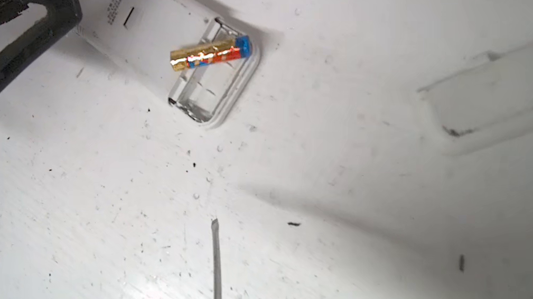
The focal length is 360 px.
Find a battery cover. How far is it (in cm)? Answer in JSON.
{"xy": [504, 94], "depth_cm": 14.2}
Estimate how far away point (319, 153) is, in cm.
17.9
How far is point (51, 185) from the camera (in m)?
0.25
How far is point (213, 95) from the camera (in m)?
0.20
